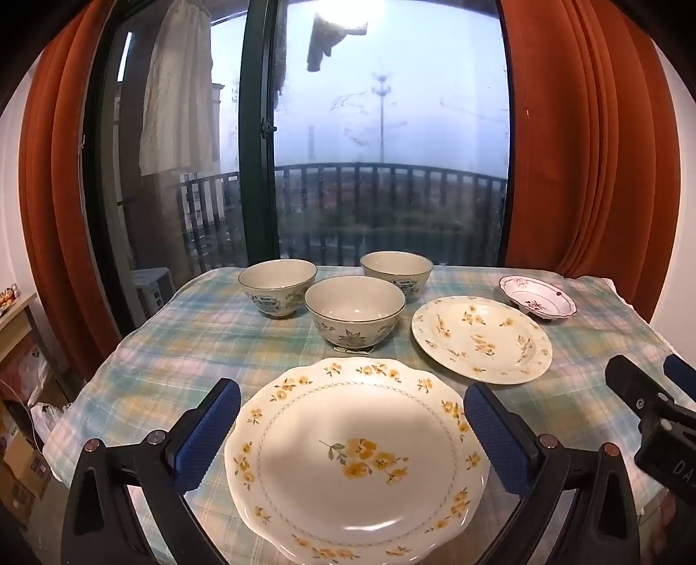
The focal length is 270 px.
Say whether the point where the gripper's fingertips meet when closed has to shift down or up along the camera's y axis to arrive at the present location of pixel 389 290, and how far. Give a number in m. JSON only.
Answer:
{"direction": "up", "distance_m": 0.053}

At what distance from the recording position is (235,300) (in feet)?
1.526

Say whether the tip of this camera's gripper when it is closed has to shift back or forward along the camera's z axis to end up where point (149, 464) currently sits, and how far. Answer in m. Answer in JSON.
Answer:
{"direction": "back", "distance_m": 0.081}

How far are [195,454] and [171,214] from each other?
1.211m

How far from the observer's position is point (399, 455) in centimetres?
20.0

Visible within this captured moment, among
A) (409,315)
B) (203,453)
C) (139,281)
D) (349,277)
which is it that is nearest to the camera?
(203,453)

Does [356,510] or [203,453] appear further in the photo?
[356,510]

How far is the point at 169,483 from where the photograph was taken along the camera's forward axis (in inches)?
1.79

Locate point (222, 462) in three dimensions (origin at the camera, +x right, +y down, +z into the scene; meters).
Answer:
(-0.116, 0.144, 0.191)

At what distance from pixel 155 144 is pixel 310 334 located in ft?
3.618

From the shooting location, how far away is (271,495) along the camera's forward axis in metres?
0.158

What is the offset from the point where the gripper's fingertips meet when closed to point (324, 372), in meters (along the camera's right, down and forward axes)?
(-0.027, 0.036, 0.136)

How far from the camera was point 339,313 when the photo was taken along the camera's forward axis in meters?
0.369

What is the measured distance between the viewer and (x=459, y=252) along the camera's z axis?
30.27 inches

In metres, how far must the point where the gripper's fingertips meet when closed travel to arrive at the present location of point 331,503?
0.124

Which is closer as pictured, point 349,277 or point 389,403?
point 389,403

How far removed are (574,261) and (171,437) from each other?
2.702 feet

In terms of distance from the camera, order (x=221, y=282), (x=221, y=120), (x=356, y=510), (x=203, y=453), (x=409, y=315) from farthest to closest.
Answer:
(x=221, y=120) → (x=221, y=282) → (x=409, y=315) → (x=356, y=510) → (x=203, y=453)

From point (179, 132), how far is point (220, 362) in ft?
3.175

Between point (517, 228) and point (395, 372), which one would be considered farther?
point (517, 228)

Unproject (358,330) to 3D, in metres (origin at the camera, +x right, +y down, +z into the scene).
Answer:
(0.008, 0.028, 0.285)

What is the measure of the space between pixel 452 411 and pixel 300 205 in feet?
2.227

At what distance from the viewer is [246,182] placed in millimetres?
627

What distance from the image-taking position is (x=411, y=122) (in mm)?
590

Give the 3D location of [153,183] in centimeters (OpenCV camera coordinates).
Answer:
(-87.7, -53.4, 85.7)

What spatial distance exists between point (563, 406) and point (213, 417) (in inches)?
13.85

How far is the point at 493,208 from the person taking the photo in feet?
2.261
